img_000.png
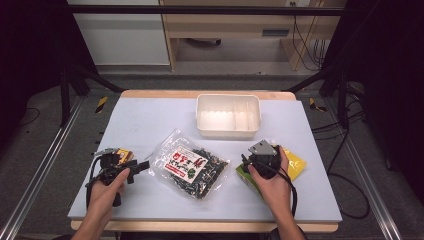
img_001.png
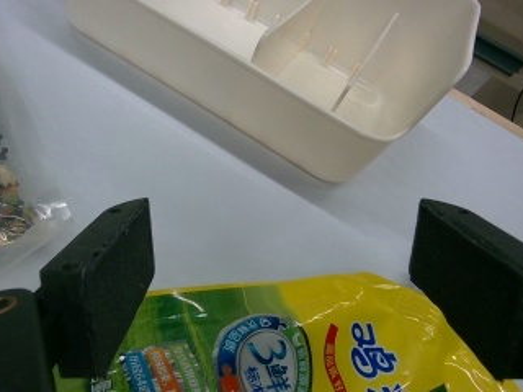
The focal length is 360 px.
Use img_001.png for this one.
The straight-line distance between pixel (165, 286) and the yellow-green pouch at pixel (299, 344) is 59 mm.
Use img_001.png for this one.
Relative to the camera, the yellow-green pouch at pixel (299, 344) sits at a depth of 135 mm.
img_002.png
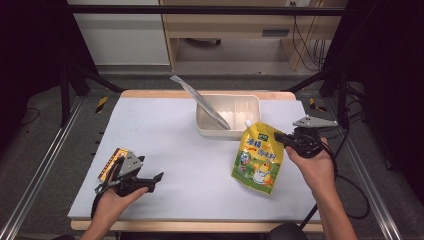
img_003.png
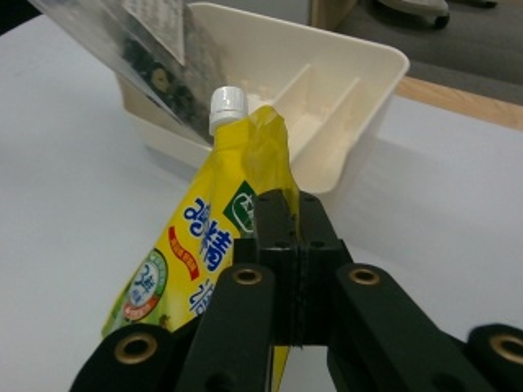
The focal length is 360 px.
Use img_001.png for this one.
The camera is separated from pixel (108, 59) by 219 mm.
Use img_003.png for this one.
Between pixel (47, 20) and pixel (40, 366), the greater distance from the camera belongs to pixel (47, 20).
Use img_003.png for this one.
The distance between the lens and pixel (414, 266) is 273 mm.
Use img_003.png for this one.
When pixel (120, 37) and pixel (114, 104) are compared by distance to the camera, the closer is pixel (120, 37).
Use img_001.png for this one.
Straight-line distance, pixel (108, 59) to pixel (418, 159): 226 mm.
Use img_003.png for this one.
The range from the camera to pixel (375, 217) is 301 mm.
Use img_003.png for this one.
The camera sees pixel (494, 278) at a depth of 264 mm.
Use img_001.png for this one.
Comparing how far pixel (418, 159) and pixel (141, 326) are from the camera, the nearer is pixel (141, 326).
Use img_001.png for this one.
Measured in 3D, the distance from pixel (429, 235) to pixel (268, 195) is 113 mm.
